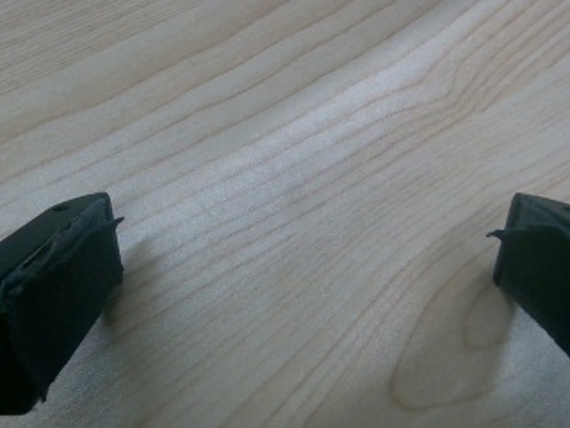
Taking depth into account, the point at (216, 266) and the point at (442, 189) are 2.6 in apart.
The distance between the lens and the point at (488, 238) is 4.2 in.
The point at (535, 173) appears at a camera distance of 4.5 in.
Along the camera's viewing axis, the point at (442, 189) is 4.4 in out.
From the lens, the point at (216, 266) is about 3.9 in away.
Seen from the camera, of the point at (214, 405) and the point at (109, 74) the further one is the point at (109, 74).
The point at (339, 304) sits 3.8 in from the camera.
